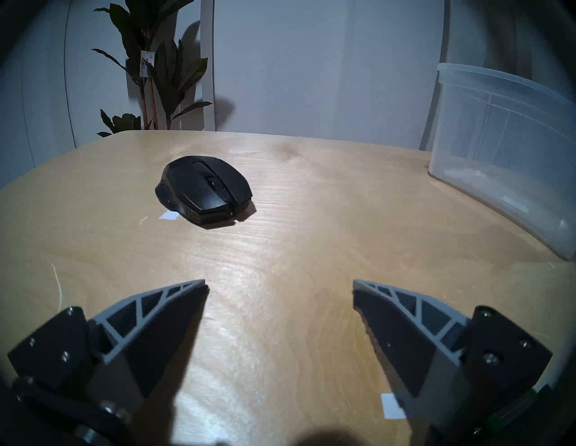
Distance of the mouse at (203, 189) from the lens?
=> around 17.1 centimetres
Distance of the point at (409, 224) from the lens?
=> around 19.3 centimetres
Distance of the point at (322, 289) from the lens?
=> around 12.6 centimetres
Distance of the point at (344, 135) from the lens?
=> around 125.2 centimetres
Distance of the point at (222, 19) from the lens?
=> around 108.9 centimetres
